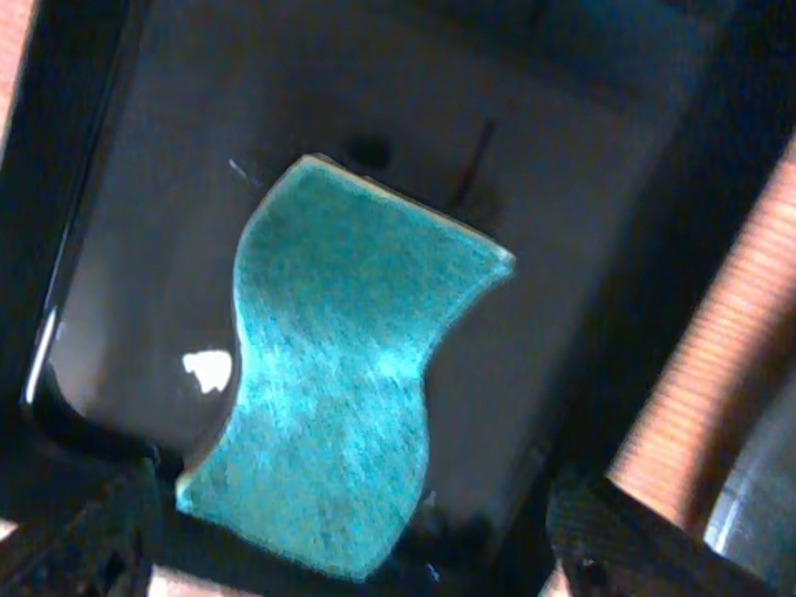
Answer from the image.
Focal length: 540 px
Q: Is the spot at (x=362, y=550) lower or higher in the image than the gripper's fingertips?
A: lower
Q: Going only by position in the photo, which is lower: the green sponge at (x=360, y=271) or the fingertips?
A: the fingertips
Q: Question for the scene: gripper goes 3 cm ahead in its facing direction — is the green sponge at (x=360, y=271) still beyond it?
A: yep
